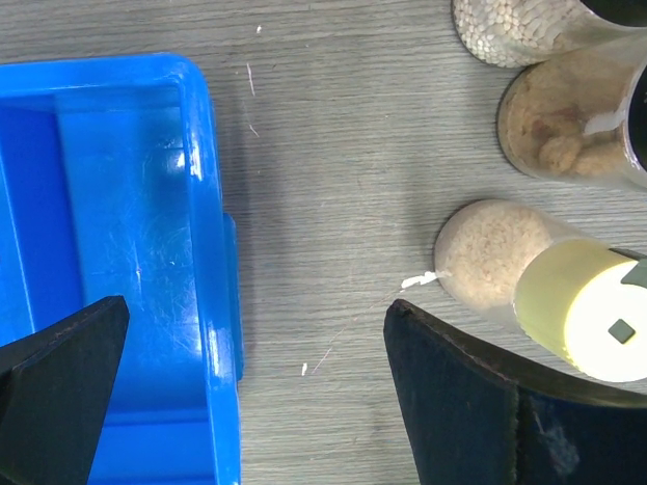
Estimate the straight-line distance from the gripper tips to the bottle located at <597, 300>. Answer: Approximately 12.0 cm
